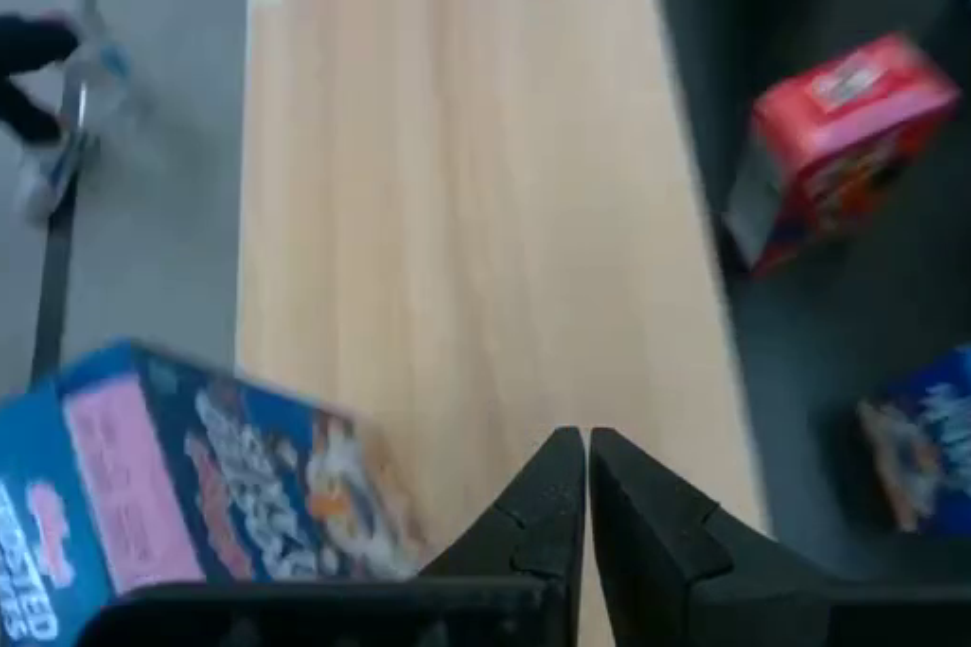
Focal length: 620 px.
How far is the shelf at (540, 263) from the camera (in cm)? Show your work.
Real span: about 19.5 cm
Opposite edges: (240, 281), (714, 253)
Span in pixels = sqrt((714 - 240)^2 + (281 - 253)^2) = 475 px
Distance = focal length * real span / span in pixels = 620 * 19.5 / 475 = 25.5 cm
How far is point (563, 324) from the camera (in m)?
0.236
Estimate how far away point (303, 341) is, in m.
0.248
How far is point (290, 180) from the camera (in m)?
0.270
